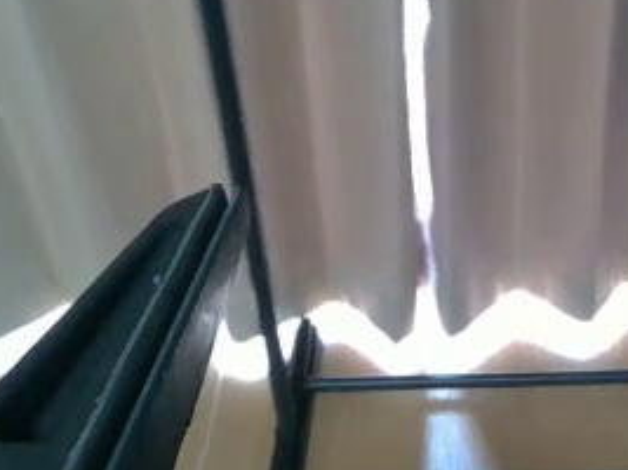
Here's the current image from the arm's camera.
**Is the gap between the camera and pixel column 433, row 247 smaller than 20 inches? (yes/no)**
no

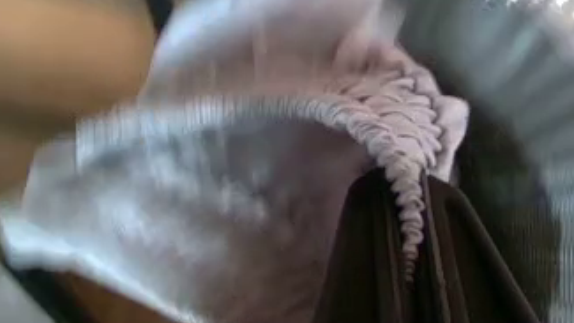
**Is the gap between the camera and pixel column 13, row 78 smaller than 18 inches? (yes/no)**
no

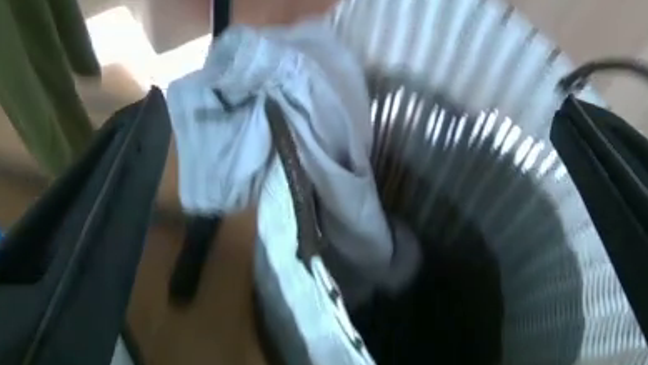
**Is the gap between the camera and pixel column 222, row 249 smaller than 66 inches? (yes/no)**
yes

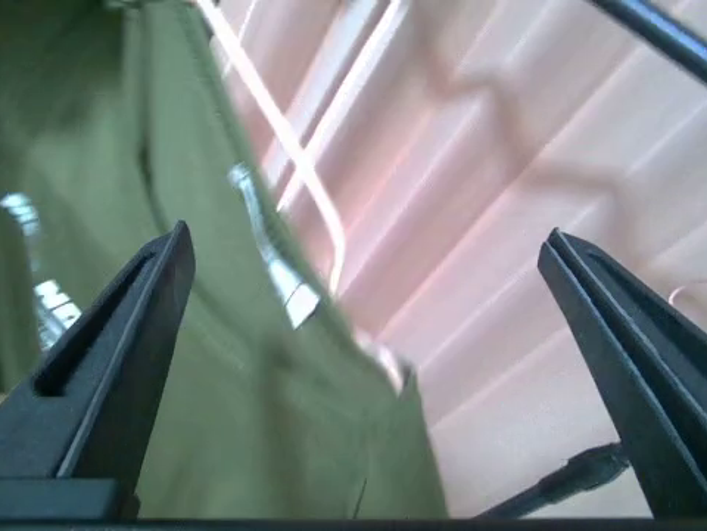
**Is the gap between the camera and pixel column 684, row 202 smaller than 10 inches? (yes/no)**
no

